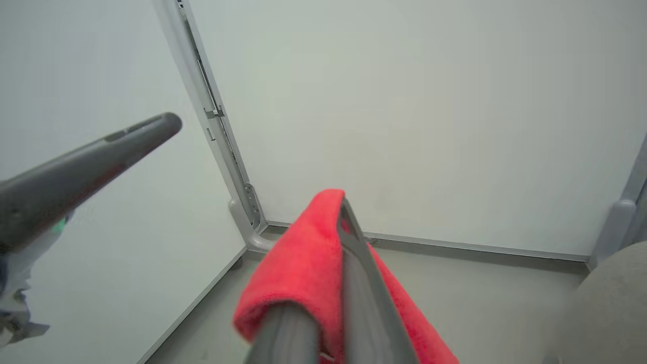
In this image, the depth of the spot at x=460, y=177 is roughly 22.8 inches.
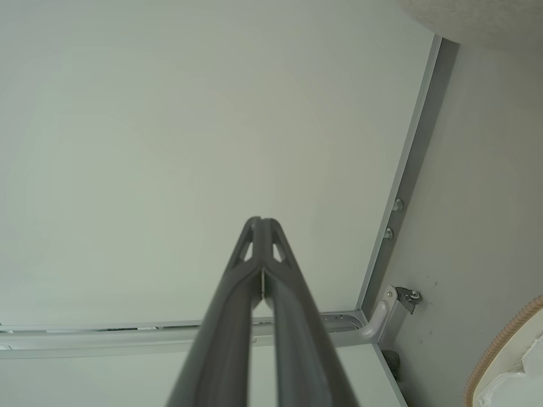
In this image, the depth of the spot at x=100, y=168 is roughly 23.3 inches.
